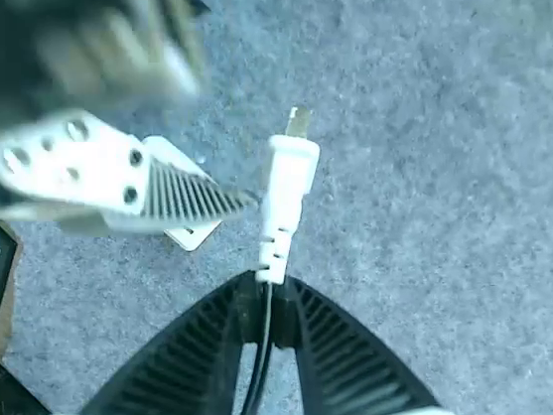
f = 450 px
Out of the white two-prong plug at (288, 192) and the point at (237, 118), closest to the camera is the white two-prong plug at (288, 192).
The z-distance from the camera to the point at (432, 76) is 8.3in.
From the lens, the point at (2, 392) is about 8.8in away.
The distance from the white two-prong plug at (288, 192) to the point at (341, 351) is 1.8in.
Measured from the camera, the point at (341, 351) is 3.8in away.
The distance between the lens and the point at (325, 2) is 8.1in.
